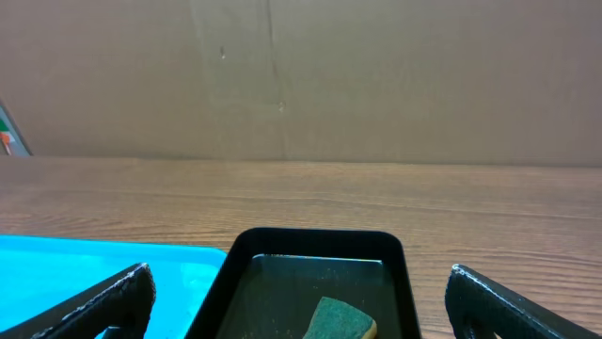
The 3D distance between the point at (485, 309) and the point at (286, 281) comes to 288 mm.
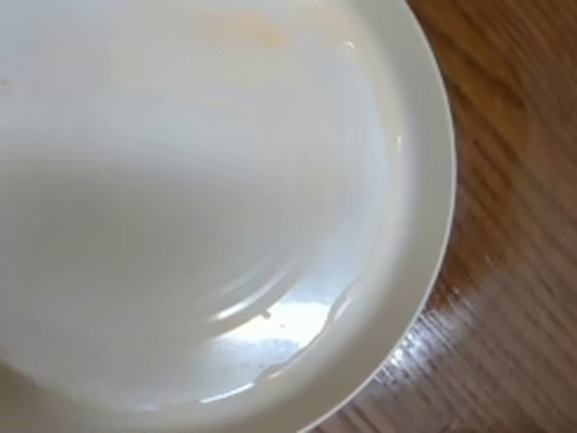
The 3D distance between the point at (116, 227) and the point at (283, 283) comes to 57 mm.
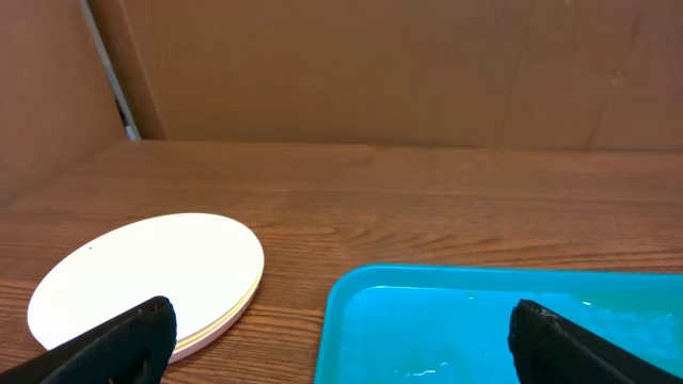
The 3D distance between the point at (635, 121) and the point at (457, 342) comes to 514 mm.
